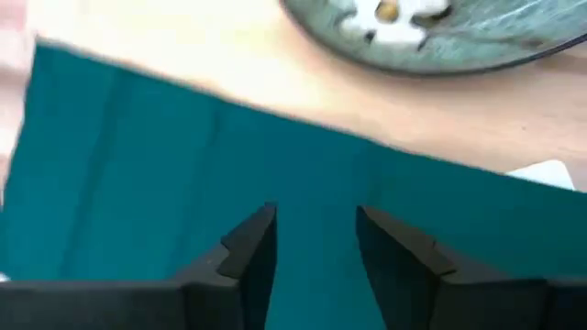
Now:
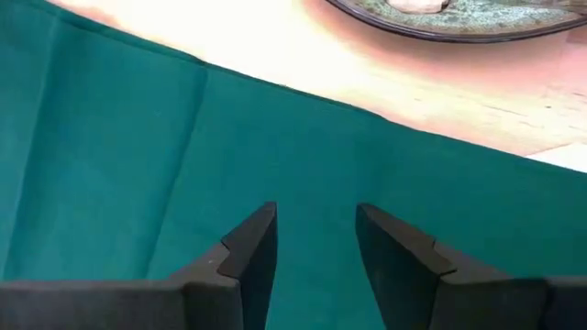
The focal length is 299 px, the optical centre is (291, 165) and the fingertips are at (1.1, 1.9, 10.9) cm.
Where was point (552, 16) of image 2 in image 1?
[514, 52]
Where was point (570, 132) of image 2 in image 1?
[545, 149]
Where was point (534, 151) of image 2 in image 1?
[514, 167]
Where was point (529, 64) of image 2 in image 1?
[507, 91]
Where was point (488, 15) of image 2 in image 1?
[458, 53]
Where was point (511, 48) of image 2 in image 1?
[488, 77]
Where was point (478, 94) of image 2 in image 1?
[462, 119]
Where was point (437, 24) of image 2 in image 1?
[415, 61]
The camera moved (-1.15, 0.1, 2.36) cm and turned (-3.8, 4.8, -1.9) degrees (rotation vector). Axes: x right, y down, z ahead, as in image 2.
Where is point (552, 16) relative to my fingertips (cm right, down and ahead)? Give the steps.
Same point in image 1: (514, 52)
Lens distortion: small
Without the rotation = (514, 52) rotated by (3.8, -4.8, 1.9) degrees = (486, 43)
Disparity in x = 486 - 552 = -66 px
Pixels from centre = 486 - 291 = 195 px
Depth = (focal length * move right - pixels from centre * move ahead) / disparity = (299 * (-1.15) - 195 * 2.36) / (-66) = (-343.85 - 460.2) / (-66) = -804.05 / (-66) = 12.2 cm
Right of the camera: about 10.8 cm
Down from the camera: about -6.2 cm
Offset = (right, down, depth) - fingertips = (10.8, -6.2, 12.2) - (1.1, 1.9, 10.9) = (9.7, -8.1, 1.3) cm
Is that point where the fingertips would close? no
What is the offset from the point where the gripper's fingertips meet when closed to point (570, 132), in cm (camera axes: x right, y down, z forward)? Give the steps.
Same point in image 1: (545, 149)
Lens distortion: small
Without the rotation = (545, 149) rotated by (3.8, -4.8, 1.9) degrees = (506, 138)
Disparity in x = 506 - 570 = -64 px
Pixels from centre = 506 - 291 = 215 px
Depth = (focal length * move right - pixels from centre * move ahead) / disparity = (299 * (-1.15) - 215 * 2.36) / (-64) = (-343.85 - 507.4) / (-64) = -851.25 / (-64) = 13.3 cm
Right of the camera: about 12.6 cm
Down from the camera: about -1.5 cm
Offset = (right, down, depth) - fingertips = (12.6, -1.5, 13.3) - (1.1, 1.9, 10.9) = (11.5, -3.4, 2.4) cm
Is that point where the fingertips would close? no
